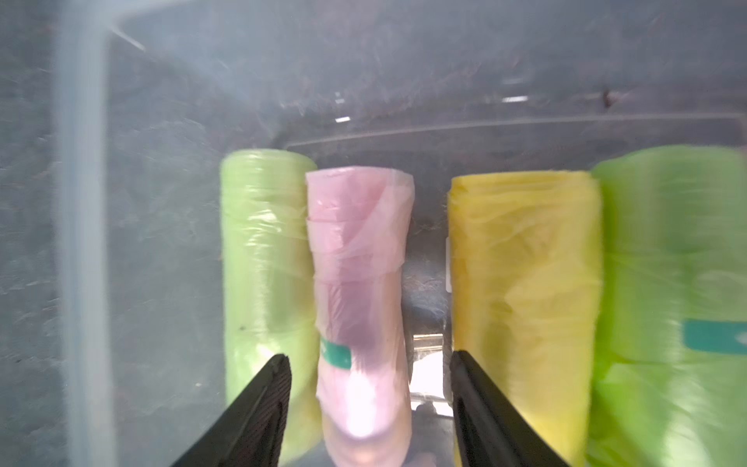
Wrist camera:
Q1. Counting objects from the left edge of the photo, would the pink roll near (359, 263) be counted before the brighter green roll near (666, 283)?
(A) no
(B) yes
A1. (B) yes

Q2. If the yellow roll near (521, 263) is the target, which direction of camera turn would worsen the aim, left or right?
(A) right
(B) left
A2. (B) left

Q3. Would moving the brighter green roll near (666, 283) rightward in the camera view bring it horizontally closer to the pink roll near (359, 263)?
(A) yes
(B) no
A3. (B) no

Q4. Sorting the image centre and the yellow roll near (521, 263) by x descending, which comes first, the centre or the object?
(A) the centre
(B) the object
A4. (B) the object

